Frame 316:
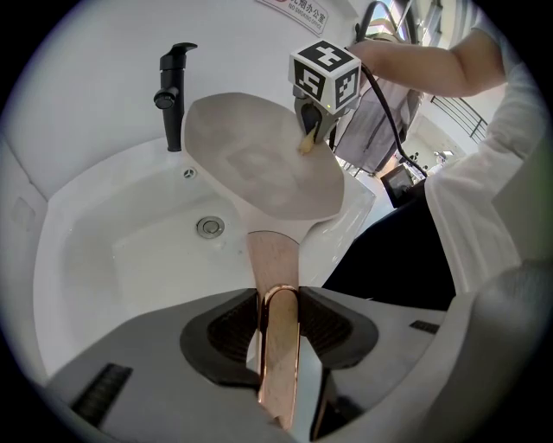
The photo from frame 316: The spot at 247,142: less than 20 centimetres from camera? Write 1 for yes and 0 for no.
0
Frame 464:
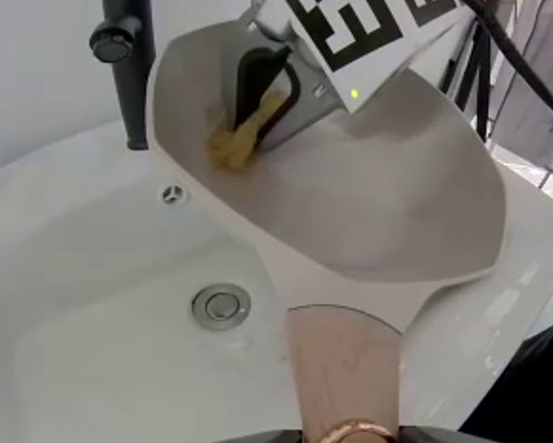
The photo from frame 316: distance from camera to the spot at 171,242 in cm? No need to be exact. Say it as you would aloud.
Twenty-two centimetres.
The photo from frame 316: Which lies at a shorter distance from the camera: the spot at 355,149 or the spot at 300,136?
The spot at 300,136.
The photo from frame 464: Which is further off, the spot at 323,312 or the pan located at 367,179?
The pan located at 367,179.
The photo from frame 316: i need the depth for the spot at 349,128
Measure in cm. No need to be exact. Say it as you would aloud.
Fifty-eight centimetres.
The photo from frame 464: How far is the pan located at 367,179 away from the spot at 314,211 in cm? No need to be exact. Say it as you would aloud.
Eight centimetres.
